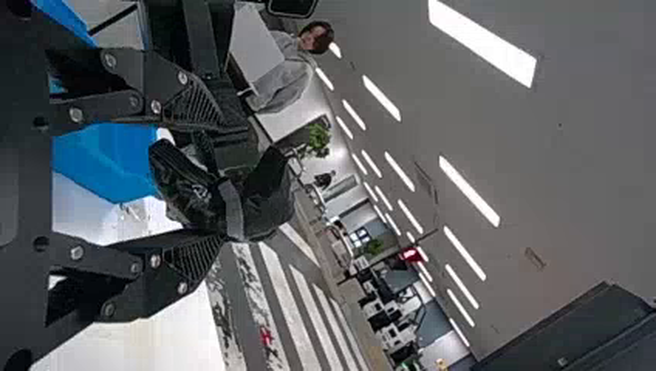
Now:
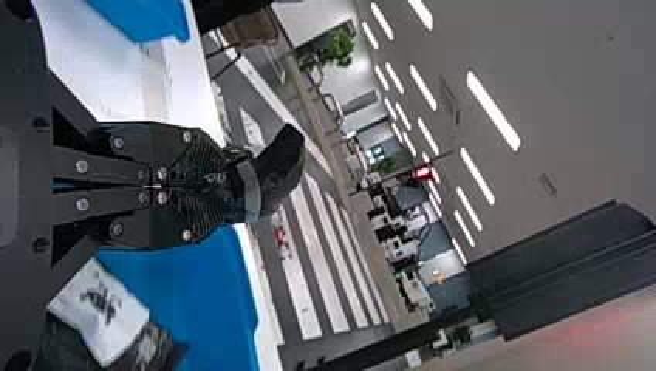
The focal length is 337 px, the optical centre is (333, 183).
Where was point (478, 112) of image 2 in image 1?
[455, 191]
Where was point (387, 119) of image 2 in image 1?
[368, 201]
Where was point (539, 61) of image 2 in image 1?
[502, 144]
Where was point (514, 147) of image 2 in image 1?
[495, 223]
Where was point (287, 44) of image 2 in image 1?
[266, 139]
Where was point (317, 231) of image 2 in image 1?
[307, 328]
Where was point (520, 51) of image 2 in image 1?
[483, 137]
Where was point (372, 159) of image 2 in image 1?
[357, 242]
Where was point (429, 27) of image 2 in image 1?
[397, 118]
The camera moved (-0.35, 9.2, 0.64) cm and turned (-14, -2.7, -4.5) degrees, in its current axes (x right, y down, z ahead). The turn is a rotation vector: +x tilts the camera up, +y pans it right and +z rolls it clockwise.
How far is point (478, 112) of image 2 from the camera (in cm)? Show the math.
Same point in image 1: (455, 191)
Lens distortion: small
Without the rotation = (455, 191) rotated by (14, 2.7, 4.5) degrees = (478, 118)
Parallax in y = 118 − 112 = 6 px, too small to triangulate
Depth by eye ≈ 497.4 cm
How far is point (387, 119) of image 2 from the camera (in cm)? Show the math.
Same point in image 1: (368, 201)
Lens distortion: small
Without the rotation = (368, 201) rotated by (14, 2.7, 4.5) degrees = (387, 121)
Parallax in y = 121 − 119 = 2 px, too small to triangulate
Depth by eye ≈ 801.4 cm
